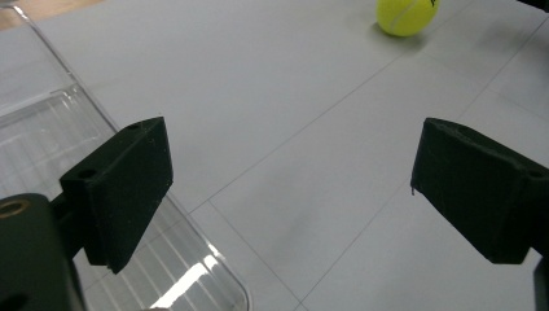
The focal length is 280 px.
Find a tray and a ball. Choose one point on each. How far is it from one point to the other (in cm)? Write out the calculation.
Tray: at (39, 130), depth ≈ 21.3 cm
Ball: at (404, 14), depth ≈ 30.8 cm
Difference across the image ≈ 35.3 cm
Depth difference = 30.8 - 21.3 = 9.5 cm
Total distance = sqrt(difference across the image^2 + depth difference^2) = sqrt(35.3^2 + 9.5^2) = 36.6 cm
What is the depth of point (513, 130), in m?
0.271
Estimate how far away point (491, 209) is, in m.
0.067
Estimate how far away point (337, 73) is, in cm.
29.4
